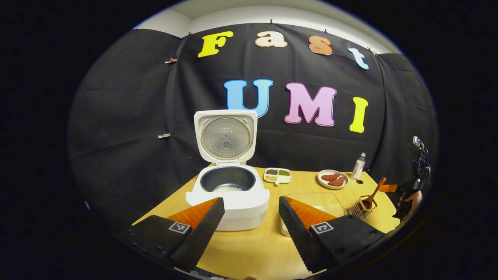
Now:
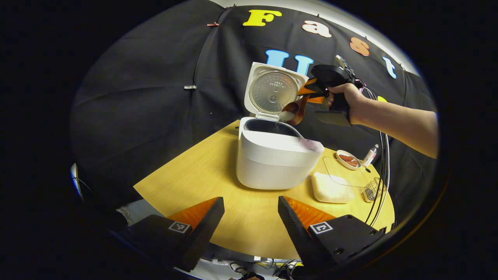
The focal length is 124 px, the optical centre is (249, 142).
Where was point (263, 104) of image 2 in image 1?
[219, 152]
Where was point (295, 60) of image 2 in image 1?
[254, 87]
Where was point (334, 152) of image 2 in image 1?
[316, 175]
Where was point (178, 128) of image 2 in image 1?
[163, 174]
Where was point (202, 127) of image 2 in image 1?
[185, 170]
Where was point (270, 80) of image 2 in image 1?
[217, 128]
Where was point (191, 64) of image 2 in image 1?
[159, 112]
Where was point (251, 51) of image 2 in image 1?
[210, 87]
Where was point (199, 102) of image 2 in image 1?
[176, 148]
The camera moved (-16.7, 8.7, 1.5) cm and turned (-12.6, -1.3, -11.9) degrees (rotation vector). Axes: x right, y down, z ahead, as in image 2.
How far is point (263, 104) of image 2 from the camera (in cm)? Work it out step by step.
Same point in image 1: (219, 152)
Lens distortion: too large to triangulate
Depth by eye ≈ 48.8 cm
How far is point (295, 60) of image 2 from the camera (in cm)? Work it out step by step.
Same point in image 1: (254, 87)
Lens distortion: too large to triangulate
Depth by eye ≈ 61.9 cm
